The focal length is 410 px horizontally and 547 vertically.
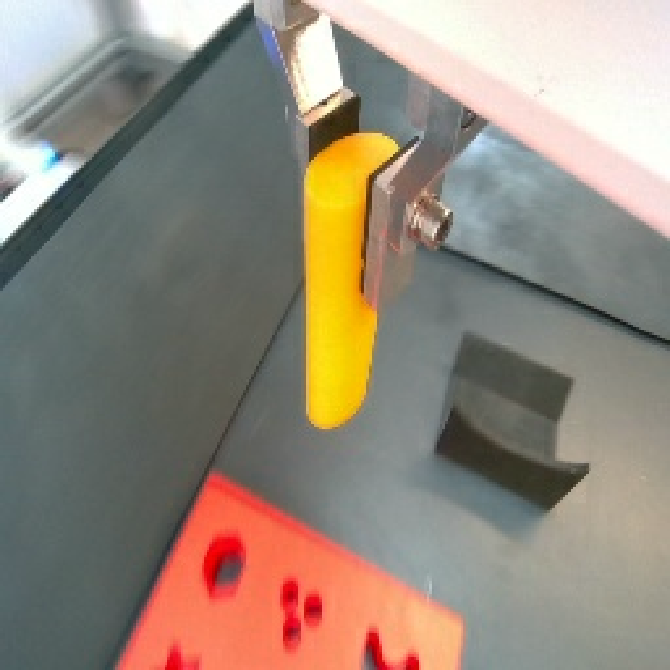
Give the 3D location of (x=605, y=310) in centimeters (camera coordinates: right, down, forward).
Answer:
(35.6, -2.7, 51.9)

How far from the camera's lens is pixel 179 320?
406mm

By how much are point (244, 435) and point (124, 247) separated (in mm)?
183

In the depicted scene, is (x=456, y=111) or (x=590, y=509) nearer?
(x=456, y=111)

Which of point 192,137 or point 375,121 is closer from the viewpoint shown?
point 192,137

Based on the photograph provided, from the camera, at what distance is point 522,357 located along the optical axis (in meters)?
0.45

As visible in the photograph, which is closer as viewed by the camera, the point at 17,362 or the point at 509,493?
the point at 17,362

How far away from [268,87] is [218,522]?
1.290 ft

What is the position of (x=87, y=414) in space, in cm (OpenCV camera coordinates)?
(-20.1, 4.9, 34.2)

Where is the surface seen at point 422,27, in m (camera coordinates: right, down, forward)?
(0.017, -0.042, 0.074)

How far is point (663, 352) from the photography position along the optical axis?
50.1 cm

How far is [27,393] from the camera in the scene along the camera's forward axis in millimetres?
314

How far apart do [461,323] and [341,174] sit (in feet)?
1.38

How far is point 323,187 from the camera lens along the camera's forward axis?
0.13m

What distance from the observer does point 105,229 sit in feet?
1.20

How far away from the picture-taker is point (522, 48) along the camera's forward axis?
65 millimetres

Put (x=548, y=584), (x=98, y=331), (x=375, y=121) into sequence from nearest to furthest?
(x=98, y=331) < (x=548, y=584) < (x=375, y=121)

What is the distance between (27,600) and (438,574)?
33.6cm

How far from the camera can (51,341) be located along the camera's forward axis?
1.074 feet

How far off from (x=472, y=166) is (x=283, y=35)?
0.48 metres

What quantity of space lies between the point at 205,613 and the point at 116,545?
9.7 centimetres

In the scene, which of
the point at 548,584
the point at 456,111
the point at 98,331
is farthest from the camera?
the point at 548,584

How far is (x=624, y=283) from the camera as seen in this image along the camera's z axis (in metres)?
0.51
